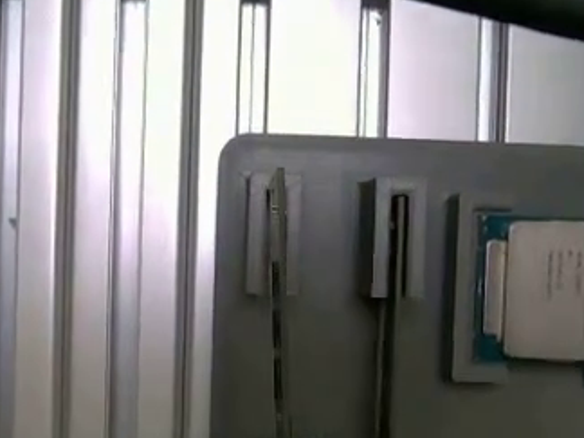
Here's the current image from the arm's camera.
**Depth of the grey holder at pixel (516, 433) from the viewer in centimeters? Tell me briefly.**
The range from the camera to the grey holder at pixel (516, 433) is 23.0 cm.

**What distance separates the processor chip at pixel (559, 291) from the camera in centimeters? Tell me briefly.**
The processor chip at pixel (559, 291) appears at a camera distance of 22.0 cm.

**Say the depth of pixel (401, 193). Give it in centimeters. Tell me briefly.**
Pixel (401, 193) is at a depth of 20.8 cm.

